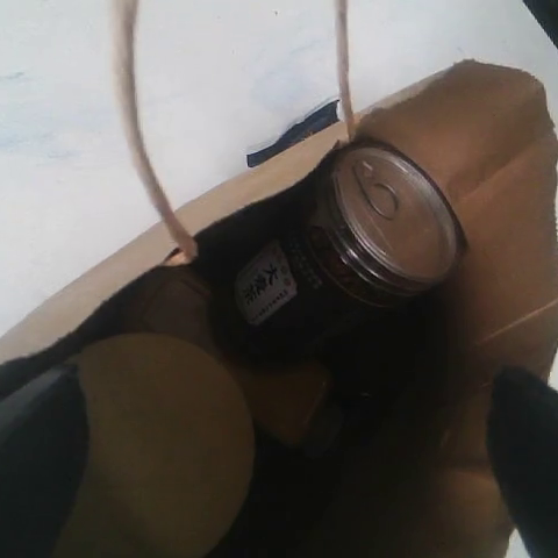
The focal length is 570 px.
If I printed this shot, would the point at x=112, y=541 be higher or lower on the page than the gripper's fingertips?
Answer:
The point at x=112, y=541 is lower in the shot.
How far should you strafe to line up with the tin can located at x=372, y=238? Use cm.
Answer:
Probably 3.4 centimetres right.
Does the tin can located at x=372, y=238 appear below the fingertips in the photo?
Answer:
No.
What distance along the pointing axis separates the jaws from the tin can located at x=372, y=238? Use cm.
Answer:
Approximately 12.0 centimetres.
